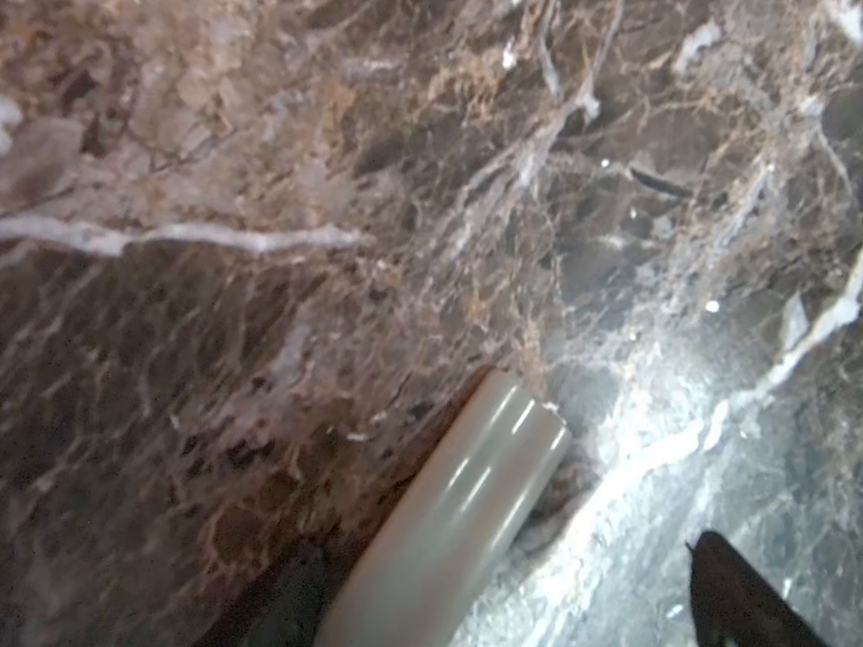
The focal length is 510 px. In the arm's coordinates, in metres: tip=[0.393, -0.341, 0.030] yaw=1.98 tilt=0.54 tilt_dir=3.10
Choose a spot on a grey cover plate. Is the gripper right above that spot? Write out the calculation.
Grey cover plate: at (459, 514)
Going straight down, the gripper lands at: (490, 546)
Offset right in the picture ≈ -0.007 m
Offset up in the picture ≈ 0.007 m
Picture right, in the arm's axes = (cos(yaw), sin(yaw)) = (cos(1.98), sin(1.98)) = (-0.398, 0.917)
Picture up, in the arm's axes = (-sin(yaw), cos(yaw)) = (-0.917, -0.398)
Move = offset right × picture right + offset up × picture up = -0.007 × (-0.398, 0.917) + 0.007 × (-0.917, -0.398) = (-0.004, -0.009) m
New position = tip + move = (0.393, -0.341) + (-0.004, -0.009) = (0.389, -0.350) m
Distance to move = √((-0.004)² + (-0.009)²) = 0.010 m
Lined up (within 0.02 m)? 0.010 < 0.02, so yes
